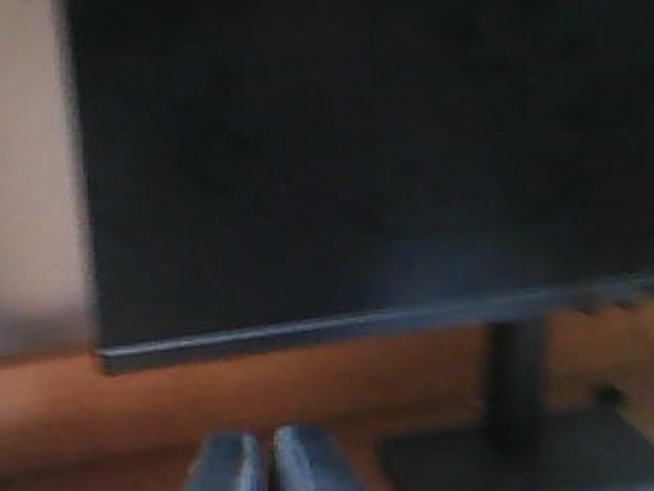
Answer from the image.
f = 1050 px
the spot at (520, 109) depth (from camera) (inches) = 20
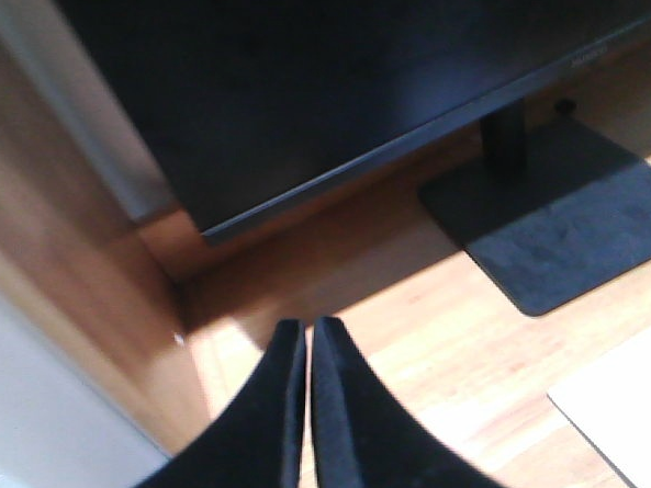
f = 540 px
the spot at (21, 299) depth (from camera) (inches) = 10
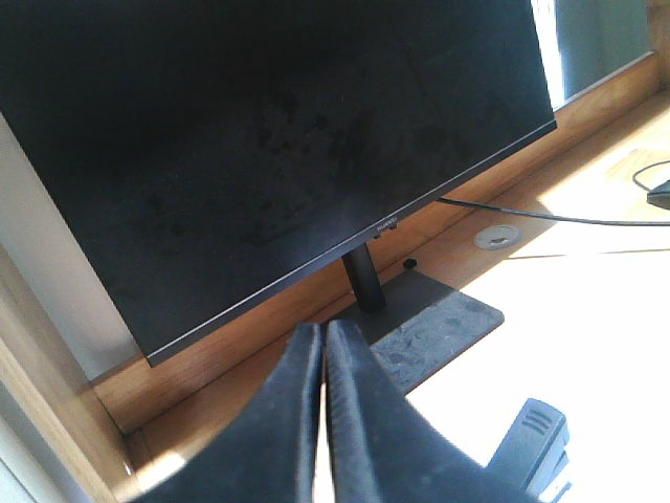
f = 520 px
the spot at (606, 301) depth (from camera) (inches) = 22
